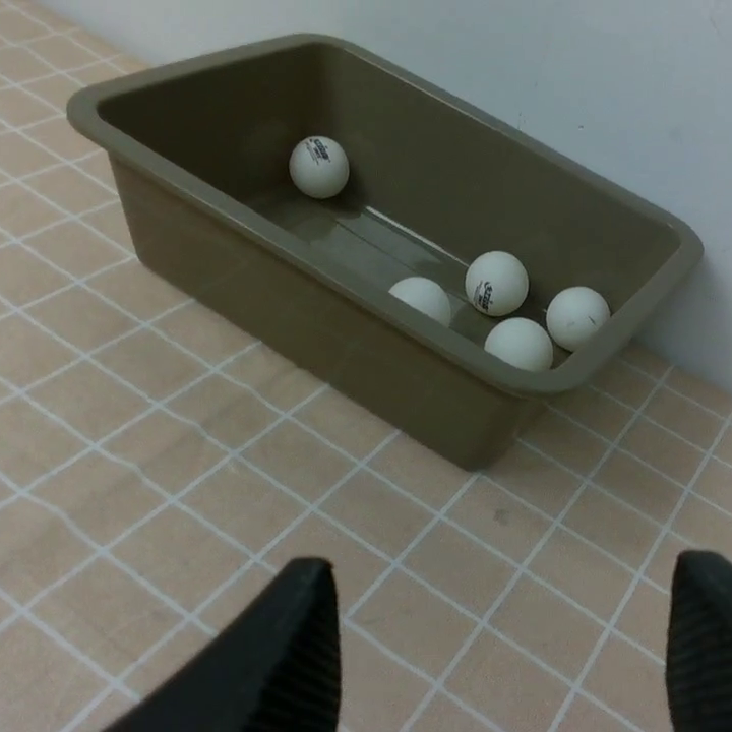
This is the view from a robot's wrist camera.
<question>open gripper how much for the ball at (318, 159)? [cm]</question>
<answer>Close to 3.9 centimetres.</answer>
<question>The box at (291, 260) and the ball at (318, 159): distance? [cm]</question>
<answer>About 20.7 centimetres.</answer>
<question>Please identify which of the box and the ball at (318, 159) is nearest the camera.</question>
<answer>The box.</answer>
